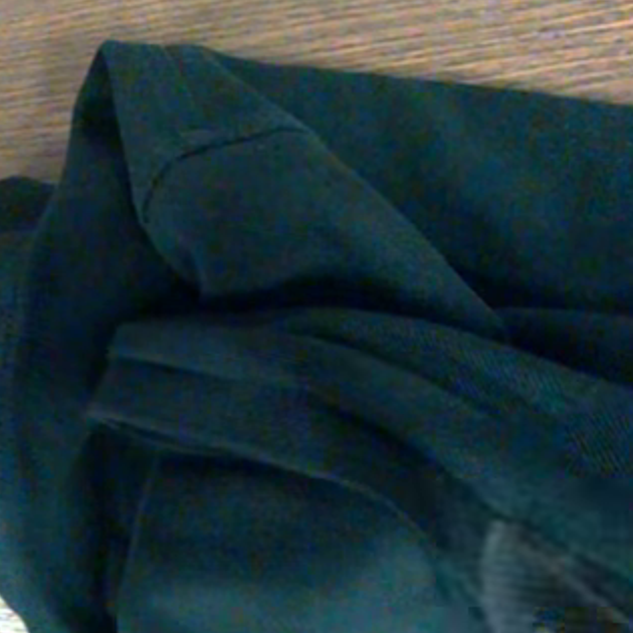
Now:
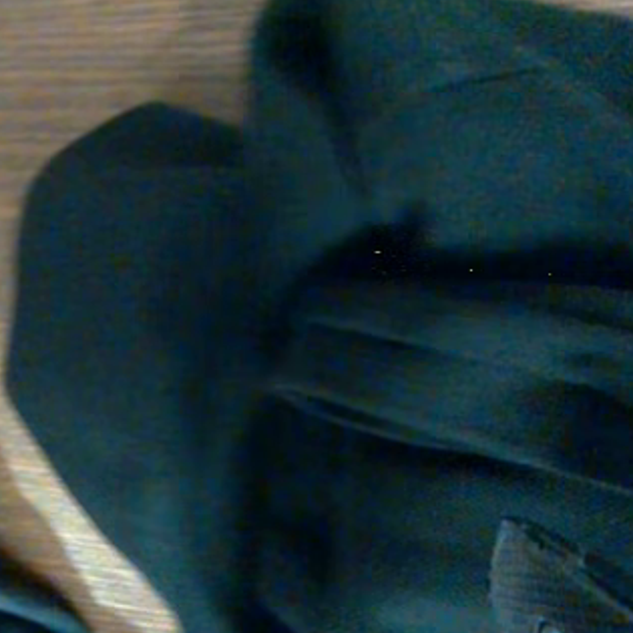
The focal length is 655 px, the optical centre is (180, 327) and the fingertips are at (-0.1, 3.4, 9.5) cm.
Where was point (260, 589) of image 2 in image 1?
[111, 602]
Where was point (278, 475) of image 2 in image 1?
[107, 492]
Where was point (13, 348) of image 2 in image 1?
out of view
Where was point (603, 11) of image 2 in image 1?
[371, 71]
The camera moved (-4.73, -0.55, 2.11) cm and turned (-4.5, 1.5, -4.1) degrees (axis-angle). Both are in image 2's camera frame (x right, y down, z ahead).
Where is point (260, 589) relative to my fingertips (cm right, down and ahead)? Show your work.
Same point in image 1: (111, 602)
Lens distortion: small
Corrected for the turn = (111, 602) rotated by (4.5, -1.5, 4.1) degrees = (79, 538)
Disparity in x = 79 - 260 = -181 px
Pixels from centre = 79 - 180 = -101 px
Depth = (focal length * move right - pixels from centre * move ahead) / disparity = (655 * (-4.73) - (-101) * 2.11) / (-181) = (-3098.15 - (-213.11)) / (-181) = -2885.04 / (-181) = 15.9 cm
Right of the camera = (x - centre x) * depth / focal length = (260 - 180) * 15.9 / 655 = 1.9 cm
Down from the camera = (y - centre y) * depth / focal length = (589 - 327) * 15.9 / 655 = 6.4 cm
From the fingertips = (right, down, depth) - fingertips = (1.9, 6.4, 15.9) - (-0.1, 3.4, 9.5) = (2.0, 3.0, 6.4) cm
Between the fingers? no
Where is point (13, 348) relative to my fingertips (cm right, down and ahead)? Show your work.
Same point in image 1: out of view, so can't triangulate
Depth: about 17.3 cm
Right of the camera = (x - centre x) * depth / focal length = (13 - 180) * 17.3 / 655 = -4.4 cm
Down from the camera = (y - centre y) * depth / focal length = (348 - 327) * 17.3 / 655 = 0.6 cm
From the fingertips = (right, down, depth) - fingertips = (-4.4, 0.6, 17.3) - (-0.1, 3.4, 9.5) = (-4.3, -2.8, 7.8) cm
Between the fingers? no
